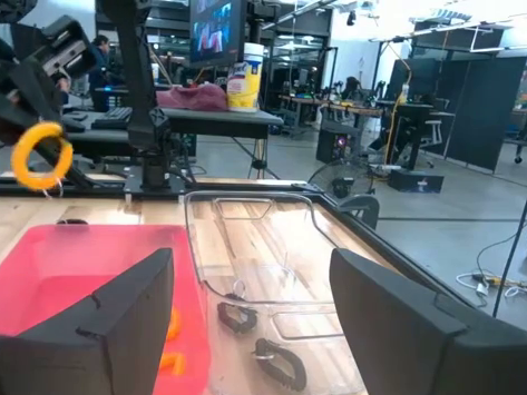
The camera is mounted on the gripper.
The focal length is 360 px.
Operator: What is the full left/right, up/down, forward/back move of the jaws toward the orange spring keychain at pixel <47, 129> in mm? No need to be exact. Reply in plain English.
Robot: 151 mm left, 9 mm up and 196 mm forward from the fingertips.
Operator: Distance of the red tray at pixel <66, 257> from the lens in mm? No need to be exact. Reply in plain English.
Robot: It's roughly 443 mm from the lens.
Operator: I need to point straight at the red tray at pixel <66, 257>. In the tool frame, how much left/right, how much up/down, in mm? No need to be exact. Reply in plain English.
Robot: To line the gripper up with the red tray at pixel <66, 257> in its own frame, it should move 201 mm left and 164 mm down.
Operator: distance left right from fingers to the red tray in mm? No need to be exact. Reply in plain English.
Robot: That's 201 mm left.
